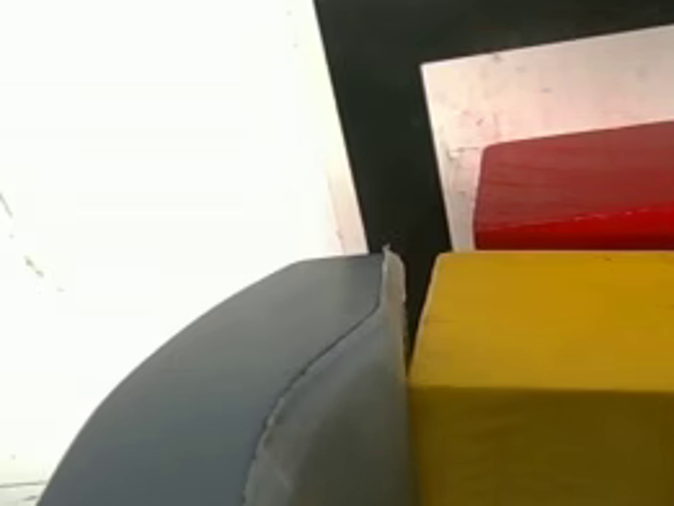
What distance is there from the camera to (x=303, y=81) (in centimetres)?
20.5

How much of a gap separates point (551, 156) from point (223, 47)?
67 millimetres

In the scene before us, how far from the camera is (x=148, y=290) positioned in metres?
0.23

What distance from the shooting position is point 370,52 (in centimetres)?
20.0

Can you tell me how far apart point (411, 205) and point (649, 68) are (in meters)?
0.05

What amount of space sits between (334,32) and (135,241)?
6.5 cm

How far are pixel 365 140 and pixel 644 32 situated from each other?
58 millimetres

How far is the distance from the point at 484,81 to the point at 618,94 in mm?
26

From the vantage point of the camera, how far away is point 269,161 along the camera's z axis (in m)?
0.21

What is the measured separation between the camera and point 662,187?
165 millimetres

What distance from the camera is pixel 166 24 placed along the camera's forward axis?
0.669 feet

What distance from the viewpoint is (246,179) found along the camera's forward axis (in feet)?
0.71

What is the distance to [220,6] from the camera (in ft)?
0.66

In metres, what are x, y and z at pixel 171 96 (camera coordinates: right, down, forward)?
(-0.033, -0.031, 0.211)

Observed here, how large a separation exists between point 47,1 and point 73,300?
0.07 m

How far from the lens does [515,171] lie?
0.19 metres

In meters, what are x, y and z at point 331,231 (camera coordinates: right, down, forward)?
(-0.001, -0.004, 0.218)

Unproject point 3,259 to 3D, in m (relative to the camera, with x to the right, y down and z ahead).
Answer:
(-0.075, 0.002, 0.234)
